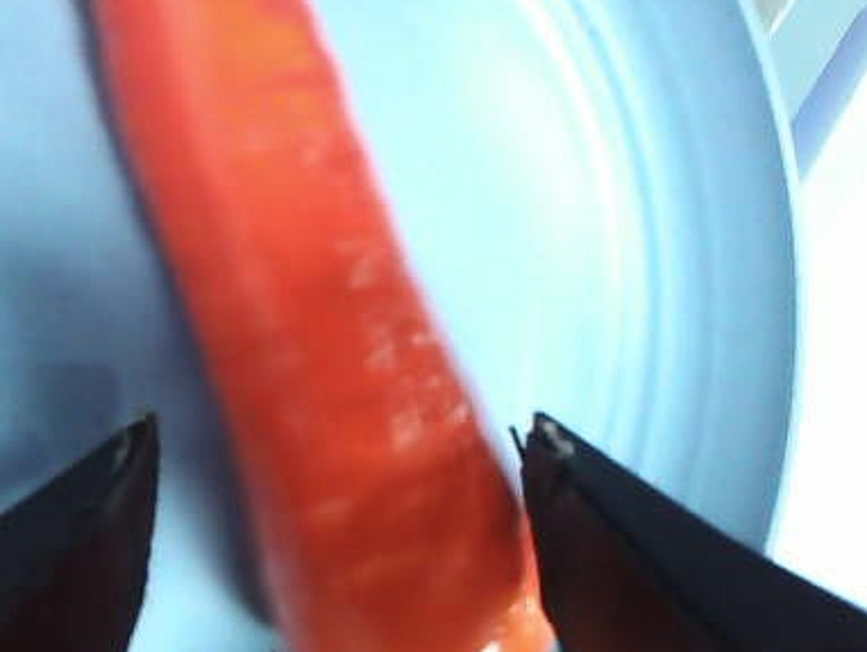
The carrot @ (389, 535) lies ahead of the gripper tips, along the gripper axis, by 0.6 cm.
